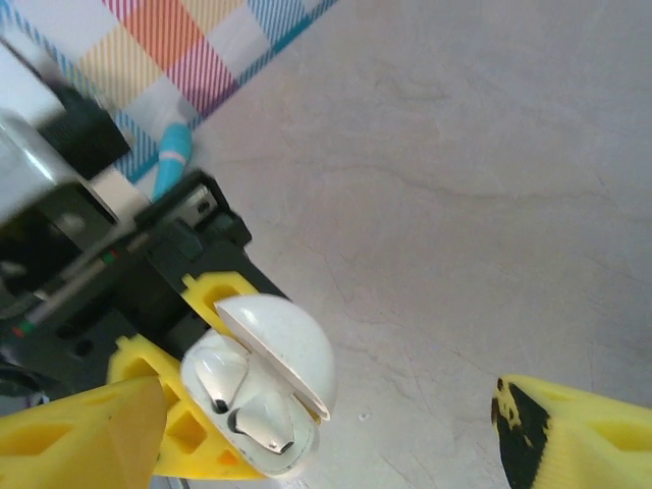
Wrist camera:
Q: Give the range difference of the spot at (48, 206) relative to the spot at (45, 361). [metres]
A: -0.038
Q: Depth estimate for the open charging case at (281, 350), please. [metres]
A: 0.107
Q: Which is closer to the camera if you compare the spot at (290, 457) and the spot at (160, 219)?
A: spot at (290, 457)
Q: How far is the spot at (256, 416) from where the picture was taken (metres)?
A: 0.108
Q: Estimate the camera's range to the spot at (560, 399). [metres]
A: 0.076
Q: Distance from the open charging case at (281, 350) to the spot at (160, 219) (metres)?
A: 0.082
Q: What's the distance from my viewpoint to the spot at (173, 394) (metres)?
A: 0.127
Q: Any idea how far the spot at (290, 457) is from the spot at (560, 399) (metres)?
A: 0.067
